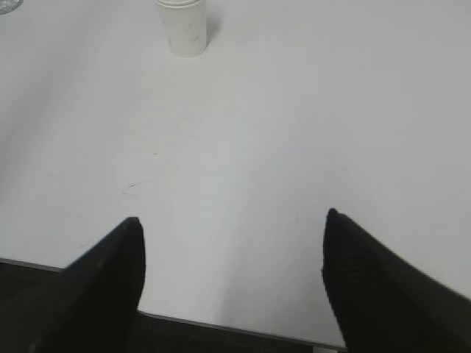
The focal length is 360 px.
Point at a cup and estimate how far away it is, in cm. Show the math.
Pixel: (180, 27)
Endpoints: (163, 29), (207, 29)
Apparent span = 207 − 163 = 44 px
Physical span ≈ 5.7 cm
Depth = focal length × physical span / apparent span = 360 × 5.7 / 44 = 46.6 cm
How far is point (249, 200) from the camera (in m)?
0.374
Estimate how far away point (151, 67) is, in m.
0.491
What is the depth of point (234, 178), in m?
0.389
